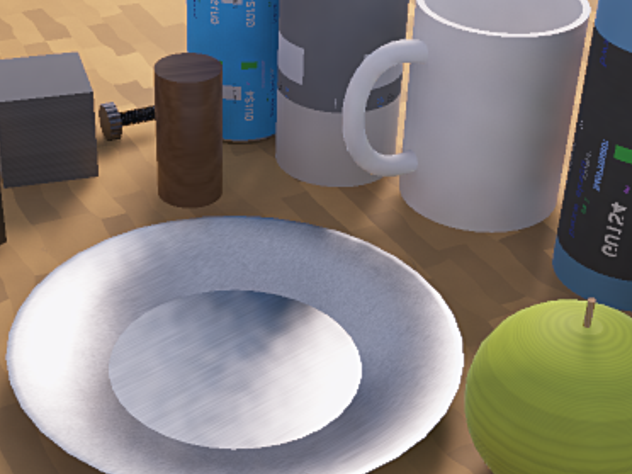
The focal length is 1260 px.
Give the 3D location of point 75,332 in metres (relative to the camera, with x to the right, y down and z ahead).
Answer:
(-0.094, 0.037, 0.488)

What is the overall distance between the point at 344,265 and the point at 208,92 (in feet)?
0.332

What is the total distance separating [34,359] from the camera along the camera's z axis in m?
0.466

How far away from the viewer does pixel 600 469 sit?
399mm

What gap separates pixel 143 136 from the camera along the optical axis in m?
0.644

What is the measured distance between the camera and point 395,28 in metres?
0.576

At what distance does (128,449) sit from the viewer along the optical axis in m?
0.431

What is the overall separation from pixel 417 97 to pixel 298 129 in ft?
0.207

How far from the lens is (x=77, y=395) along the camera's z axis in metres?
0.456

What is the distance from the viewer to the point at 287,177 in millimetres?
615

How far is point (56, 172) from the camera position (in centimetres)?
60.0

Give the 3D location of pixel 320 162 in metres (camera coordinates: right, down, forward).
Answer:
(0.002, -0.036, 0.603)

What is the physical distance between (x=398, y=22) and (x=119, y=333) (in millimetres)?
195

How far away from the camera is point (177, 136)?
56.8 centimetres

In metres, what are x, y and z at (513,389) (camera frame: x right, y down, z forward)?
(0.063, 0.049, 0.405)
